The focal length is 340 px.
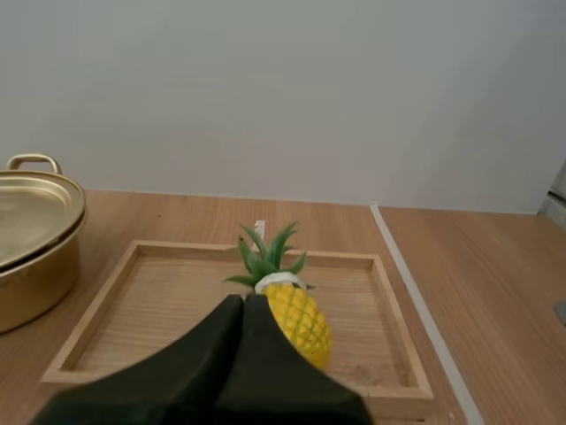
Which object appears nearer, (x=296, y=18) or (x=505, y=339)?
(x=505, y=339)

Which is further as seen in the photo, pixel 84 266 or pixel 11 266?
pixel 84 266

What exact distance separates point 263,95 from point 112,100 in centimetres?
19.1

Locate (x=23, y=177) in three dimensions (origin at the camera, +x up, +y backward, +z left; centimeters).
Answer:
(3.9, -34.2, 26.4)

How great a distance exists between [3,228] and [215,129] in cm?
25.4

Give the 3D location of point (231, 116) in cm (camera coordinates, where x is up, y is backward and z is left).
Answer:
(12.8, -44.2, 7.0)

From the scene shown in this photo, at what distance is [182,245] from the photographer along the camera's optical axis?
35.6cm

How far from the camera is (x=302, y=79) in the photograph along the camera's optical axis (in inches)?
16.48

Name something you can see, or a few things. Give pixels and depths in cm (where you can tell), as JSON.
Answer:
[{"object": "pineapple", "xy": [296, 320]}, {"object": "wooden tray", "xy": [160, 293], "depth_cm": 31.6}]

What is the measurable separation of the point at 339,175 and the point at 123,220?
0.964 ft

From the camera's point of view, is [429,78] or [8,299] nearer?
[8,299]

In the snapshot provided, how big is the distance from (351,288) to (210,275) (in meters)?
0.140

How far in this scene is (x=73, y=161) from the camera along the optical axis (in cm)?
47.1

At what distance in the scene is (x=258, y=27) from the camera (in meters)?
0.388

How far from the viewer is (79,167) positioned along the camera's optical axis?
18.72 inches

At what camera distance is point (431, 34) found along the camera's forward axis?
0.396 meters

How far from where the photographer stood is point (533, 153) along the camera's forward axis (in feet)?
1.567

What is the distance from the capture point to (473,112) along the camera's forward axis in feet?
1.457
